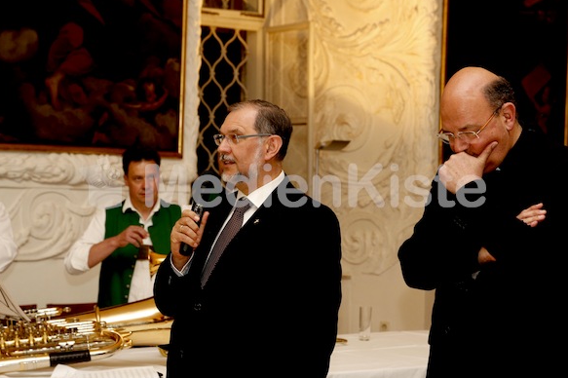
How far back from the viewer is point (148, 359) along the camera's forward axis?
3706mm

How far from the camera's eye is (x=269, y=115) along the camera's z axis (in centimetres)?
298

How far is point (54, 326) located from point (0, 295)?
1.80 feet

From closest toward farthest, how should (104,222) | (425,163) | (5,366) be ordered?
(5,366), (104,222), (425,163)

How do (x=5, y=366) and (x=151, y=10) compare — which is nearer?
(x=5, y=366)

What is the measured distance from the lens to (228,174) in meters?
2.97

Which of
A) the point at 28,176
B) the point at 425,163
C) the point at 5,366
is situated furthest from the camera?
the point at 425,163

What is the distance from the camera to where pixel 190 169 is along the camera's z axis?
23.9 ft

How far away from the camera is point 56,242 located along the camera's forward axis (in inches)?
264

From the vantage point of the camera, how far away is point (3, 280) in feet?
21.5

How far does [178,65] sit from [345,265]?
2730 millimetres

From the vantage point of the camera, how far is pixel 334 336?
2.80 m

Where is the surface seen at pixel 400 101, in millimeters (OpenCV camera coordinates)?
(1175, -876, 8198)

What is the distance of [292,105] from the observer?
8546 millimetres

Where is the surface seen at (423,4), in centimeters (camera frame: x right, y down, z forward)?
(137, -182, 803)

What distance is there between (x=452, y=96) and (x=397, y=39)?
581 centimetres

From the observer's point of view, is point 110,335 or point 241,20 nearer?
point 110,335

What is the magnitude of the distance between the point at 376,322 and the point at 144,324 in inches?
192

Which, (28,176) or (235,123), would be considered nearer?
(235,123)

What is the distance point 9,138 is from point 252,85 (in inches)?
125

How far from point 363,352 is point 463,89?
1880 millimetres

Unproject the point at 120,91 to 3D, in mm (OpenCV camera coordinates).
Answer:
(-1409, -843, 7018)

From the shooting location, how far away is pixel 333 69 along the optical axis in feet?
27.6
